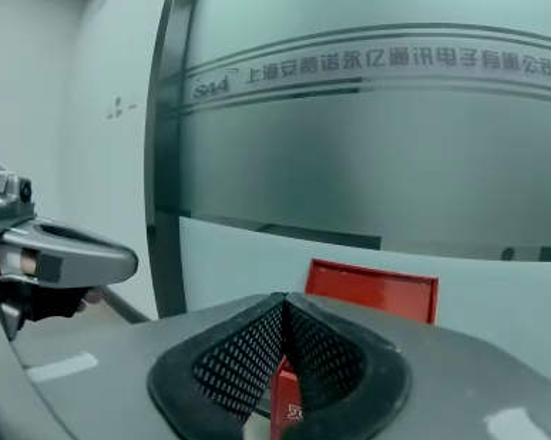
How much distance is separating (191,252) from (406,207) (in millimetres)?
867

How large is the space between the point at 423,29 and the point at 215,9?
847mm

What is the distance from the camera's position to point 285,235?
28.09 inches

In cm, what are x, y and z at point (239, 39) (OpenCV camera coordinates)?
(-14.5, -68.5, 64.3)

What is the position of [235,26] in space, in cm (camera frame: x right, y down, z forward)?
(-16.9, -75.7, 63.8)

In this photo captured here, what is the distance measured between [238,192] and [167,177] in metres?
0.359

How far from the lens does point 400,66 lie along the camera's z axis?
0.448 metres

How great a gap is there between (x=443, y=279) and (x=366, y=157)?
42.1 centimetres

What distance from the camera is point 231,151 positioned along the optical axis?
0.749m

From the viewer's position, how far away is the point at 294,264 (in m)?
0.720

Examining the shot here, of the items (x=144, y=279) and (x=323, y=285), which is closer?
(x=323, y=285)

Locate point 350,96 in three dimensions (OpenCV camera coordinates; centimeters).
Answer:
(21.8, -35.3, 53.1)

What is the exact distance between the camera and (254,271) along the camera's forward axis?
80.0 cm

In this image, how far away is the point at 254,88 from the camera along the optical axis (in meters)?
0.660

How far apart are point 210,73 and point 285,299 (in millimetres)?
927

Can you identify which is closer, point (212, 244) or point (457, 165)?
point (457, 165)

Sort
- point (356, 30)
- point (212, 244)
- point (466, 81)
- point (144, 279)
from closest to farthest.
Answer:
1. point (466, 81)
2. point (356, 30)
3. point (212, 244)
4. point (144, 279)

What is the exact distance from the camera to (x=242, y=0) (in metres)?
0.598

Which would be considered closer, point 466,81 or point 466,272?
point 466,81

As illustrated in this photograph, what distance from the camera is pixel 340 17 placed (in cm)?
47.7

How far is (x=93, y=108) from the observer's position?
1124mm

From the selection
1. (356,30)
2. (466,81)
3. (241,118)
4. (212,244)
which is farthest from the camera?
(212,244)

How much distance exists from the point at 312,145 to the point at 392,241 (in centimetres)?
36.6
